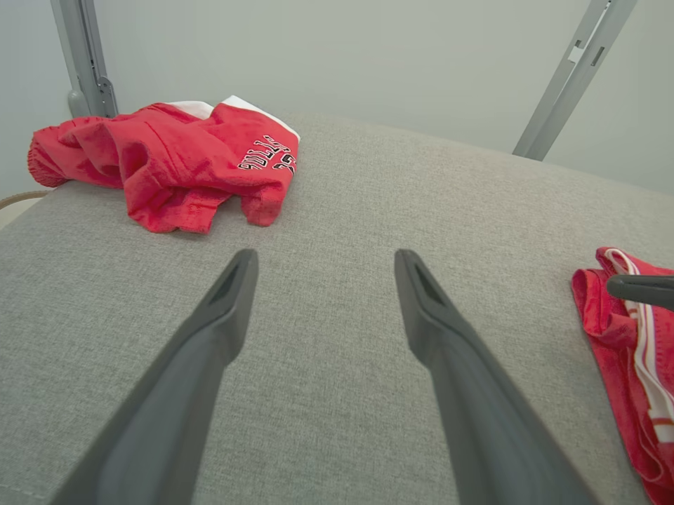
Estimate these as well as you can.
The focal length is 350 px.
Depth of the spot at (36, 369) from the viewer? Tell me briefly.
Answer: Estimated at 17 centimeters.
Give the range difference of the spot at (540, 75) relative to the spot at (472, 269). Tell me briefly.
Answer: Roughly 41 centimeters farther from the camera.
What's the distance from my viewpoint to the spot at (326, 472)? Answer in a sentence.
Answer: I'd estimate 17 centimeters.
Range to the spot at (171, 314)? Tell me briefly.
Answer: Depth: 20 centimeters.
Guess how far the spot at (366, 272) is from the lens. Tell me briefly.
Answer: 25 centimeters or so.
i need the depth for the spot at (526, 367)
Tell me briefly.
Answer: Approximately 22 centimeters.
